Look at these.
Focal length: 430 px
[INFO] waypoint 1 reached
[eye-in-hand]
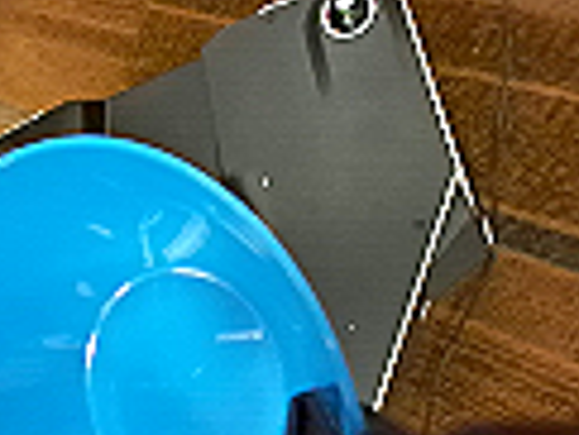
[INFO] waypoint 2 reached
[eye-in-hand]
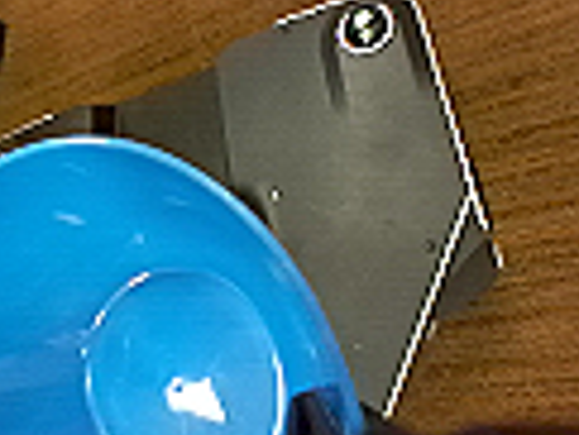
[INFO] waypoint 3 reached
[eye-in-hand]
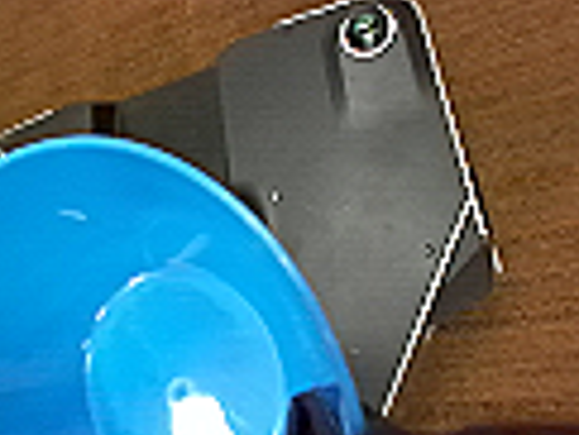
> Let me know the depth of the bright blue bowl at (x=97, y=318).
approx. 188mm
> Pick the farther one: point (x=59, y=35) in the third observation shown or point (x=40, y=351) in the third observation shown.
point (x=59, y=35) in the third observation shown
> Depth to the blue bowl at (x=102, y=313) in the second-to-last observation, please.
approx. 193mm
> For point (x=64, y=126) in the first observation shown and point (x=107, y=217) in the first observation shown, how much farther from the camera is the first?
approx. 445mm
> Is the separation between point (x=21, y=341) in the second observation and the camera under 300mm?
yes
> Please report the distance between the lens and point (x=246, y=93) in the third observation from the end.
approx. 487mm
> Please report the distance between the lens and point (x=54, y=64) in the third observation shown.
approx. 849mm
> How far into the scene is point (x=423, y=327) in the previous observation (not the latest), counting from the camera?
approx. 377mm
